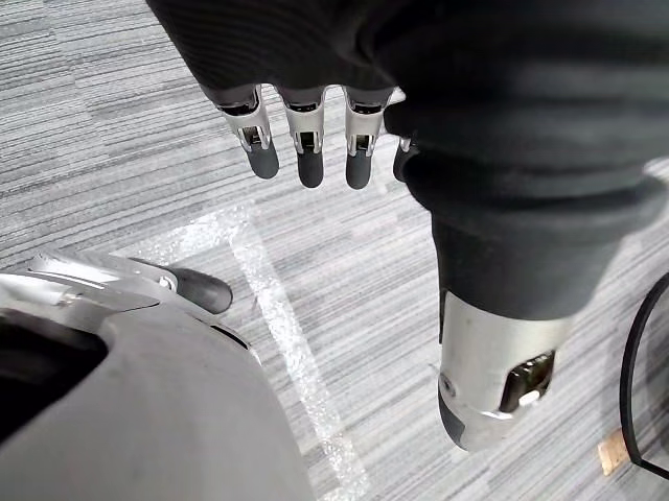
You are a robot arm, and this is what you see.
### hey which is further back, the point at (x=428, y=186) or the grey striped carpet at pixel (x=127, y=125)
the grey striped carpet at pixel (x=127, y=125)

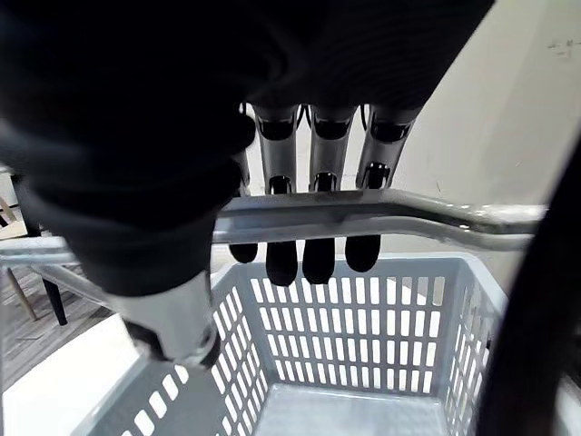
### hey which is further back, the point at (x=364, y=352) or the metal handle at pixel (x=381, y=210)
the point at (x=364, y=352)

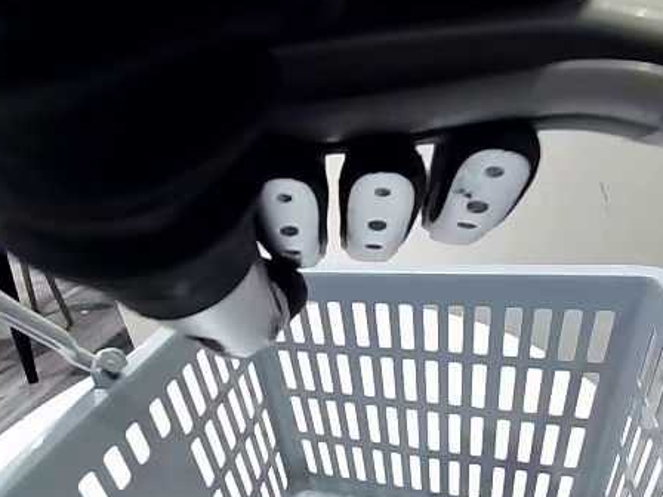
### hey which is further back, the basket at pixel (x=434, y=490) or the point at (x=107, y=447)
the basket at pixel (x=434, y=490)

